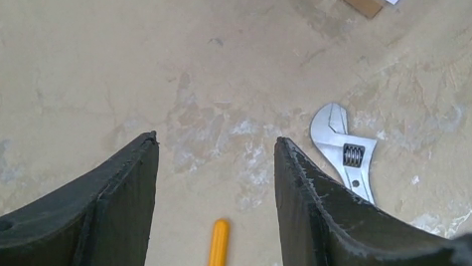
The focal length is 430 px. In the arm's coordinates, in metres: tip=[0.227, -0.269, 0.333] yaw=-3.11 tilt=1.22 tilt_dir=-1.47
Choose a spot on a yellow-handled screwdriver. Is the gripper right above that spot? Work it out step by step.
Yellow-handled screwdriver: at (219, 259)
Where the gripper would land: (287, 209)
Gap right in the picture ≈ -0.068 m
Gap up in the picture ≈ -0.047 m
Picture right, in the arm's axes = (cos(yaw), sin(yaw)) = (cos(-3.11), sin(-3.11)) = (-1.000, -0.032)
Picture up, in the arm's axes = (-sin(yaw), cos(yaw)) = (0.032, -1.000)
Move = gap right × picture right + gap up × picture up = -0.068 × (-1.000, -0.032) + (-0.047) × (0.032, -1.000) = (0.066, 0.049) m
New position = tip + move = (0.227, -0.269) + (0.066, 0.049) = (0.293, -0.220) m
Length of the move = √(0.066² + 0.049²) = 0.082 m
Lined up (within 0.02 m)? 0.082 ≥ 0.02, so no
